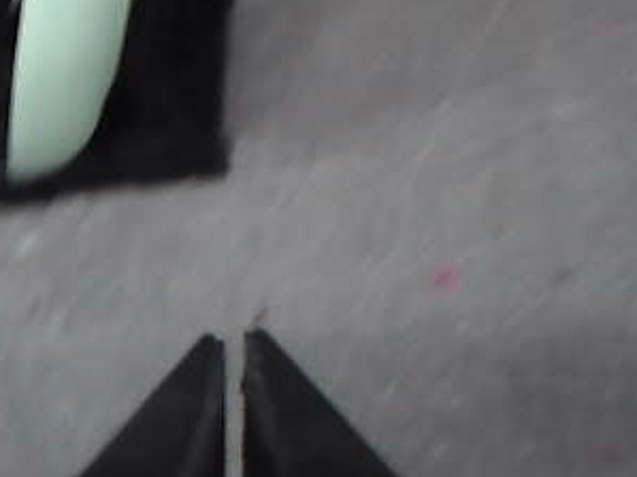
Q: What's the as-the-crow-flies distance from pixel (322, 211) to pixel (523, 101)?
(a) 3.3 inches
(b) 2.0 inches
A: a
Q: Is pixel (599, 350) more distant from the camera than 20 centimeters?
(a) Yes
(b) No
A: a
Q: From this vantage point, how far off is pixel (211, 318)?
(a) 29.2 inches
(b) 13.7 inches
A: b
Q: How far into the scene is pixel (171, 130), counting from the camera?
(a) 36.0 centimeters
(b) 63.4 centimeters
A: a
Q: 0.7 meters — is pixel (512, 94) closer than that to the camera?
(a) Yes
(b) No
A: a
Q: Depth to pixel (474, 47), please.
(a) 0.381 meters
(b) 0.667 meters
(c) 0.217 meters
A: a
